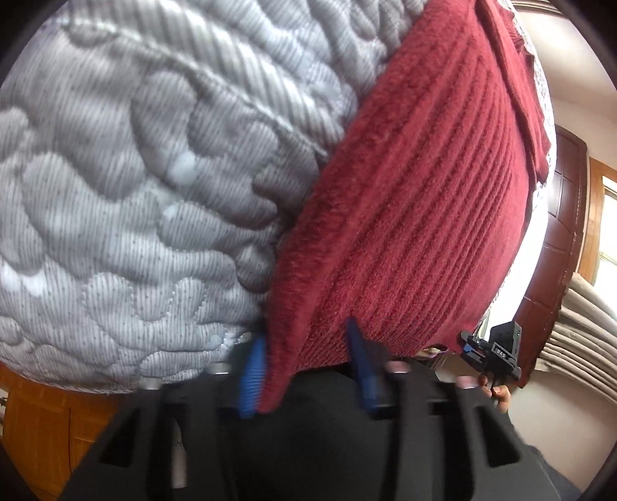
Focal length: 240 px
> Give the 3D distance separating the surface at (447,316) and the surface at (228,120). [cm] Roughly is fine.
29 cm
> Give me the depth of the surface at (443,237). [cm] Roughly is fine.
The surface at (443,237) sits about 16 cm away.
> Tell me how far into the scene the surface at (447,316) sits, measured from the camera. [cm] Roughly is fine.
Approximately 25 cm.
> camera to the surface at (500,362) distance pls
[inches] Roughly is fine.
Looks like 12 in.
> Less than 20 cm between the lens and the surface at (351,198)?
yes
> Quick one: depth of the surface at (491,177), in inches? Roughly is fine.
Roughly 7 in from the viewpoint.
